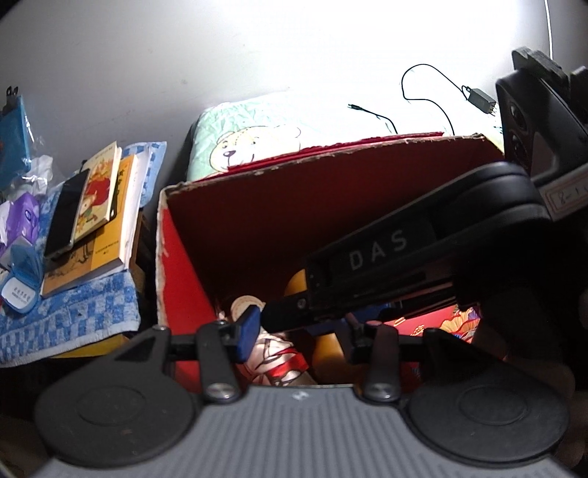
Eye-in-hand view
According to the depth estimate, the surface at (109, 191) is 0.333 meters from the camera.
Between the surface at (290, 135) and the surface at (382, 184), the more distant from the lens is the surface at (290, 135).
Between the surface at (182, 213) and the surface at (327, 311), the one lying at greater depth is the surface at (182, 213).
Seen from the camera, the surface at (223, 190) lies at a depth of 0.184 meters.
